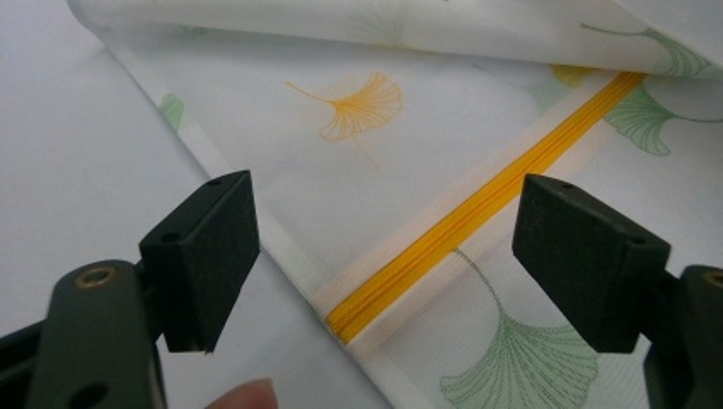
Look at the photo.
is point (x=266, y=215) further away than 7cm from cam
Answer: Yes
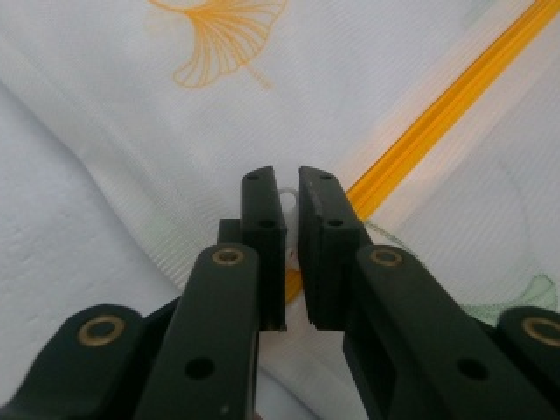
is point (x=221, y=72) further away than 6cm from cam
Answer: Yes
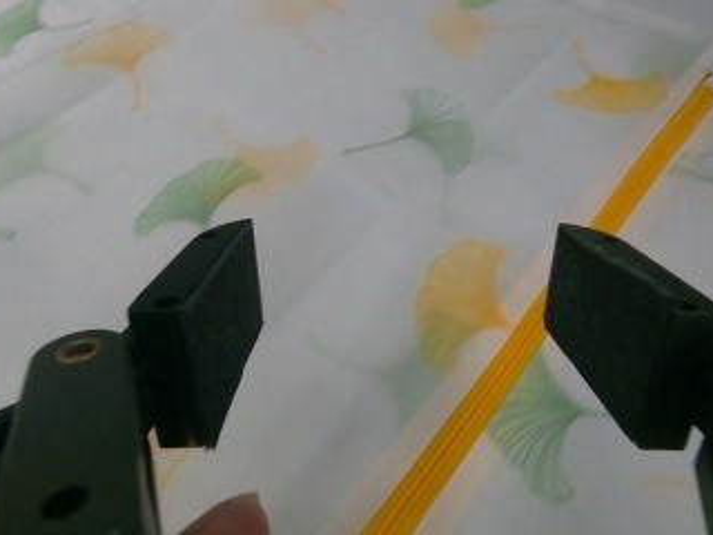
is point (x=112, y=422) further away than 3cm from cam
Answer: Yes
